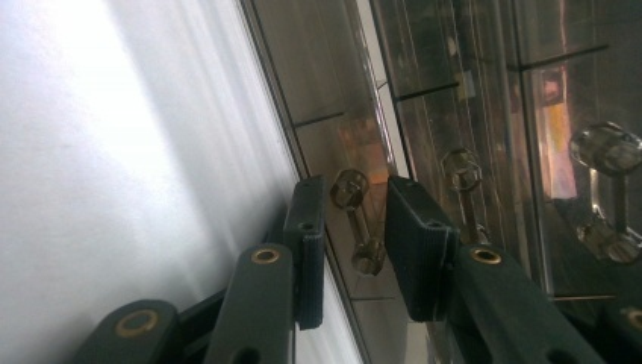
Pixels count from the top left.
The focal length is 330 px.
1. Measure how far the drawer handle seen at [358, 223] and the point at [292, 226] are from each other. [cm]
3.2 centimetres
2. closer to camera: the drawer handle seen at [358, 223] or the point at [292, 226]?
the point at [292, 226]
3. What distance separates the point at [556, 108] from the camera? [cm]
7.2 centimetres
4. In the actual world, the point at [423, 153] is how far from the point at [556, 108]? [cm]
3.0 centimetres
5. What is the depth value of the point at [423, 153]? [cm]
8.6 centimetres
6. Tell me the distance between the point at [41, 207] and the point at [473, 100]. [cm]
8.4 centimetres
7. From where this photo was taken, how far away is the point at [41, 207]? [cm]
4.5 centimetres
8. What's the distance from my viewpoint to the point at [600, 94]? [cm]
6.9 centimetres
